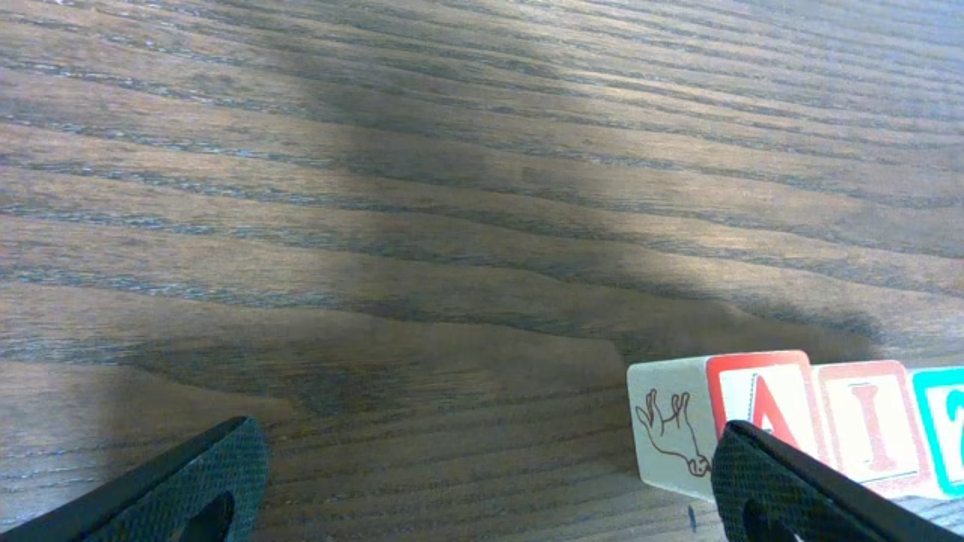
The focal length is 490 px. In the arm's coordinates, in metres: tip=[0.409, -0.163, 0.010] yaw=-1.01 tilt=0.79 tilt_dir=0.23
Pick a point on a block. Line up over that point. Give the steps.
Block: pixel (939, 384)
Going straight down, the gripper lands at: (455, 439)
Error right in the image ~ 0.116 m
Error up in the image ~ 0.014 m
Image right, in the arm's axes = (cos(yaw), sin(yaw)) = (cos(-1.01), sin(-1.01)) = (0.532, -0.847)
Image up, in the arm's axes = (-sin(yaw), cos(yaw)) = (0.847, 0.532)
Move = error right * image right + error up * image up = 0.116 * (0.532, -0.847) + 0.014 * (0.847, 0.532) = (0.074, -0.091) m
Goal = tip + move = (0.409, -0.163) + (0.074, -0.091) = (0.483, -0.254) m
Length of the move = sqrt(0.074**2 + (-0.091)**2) = 0.117 m
Lined up already (within 0.02 m)? 0.117 >= 0.02, so no
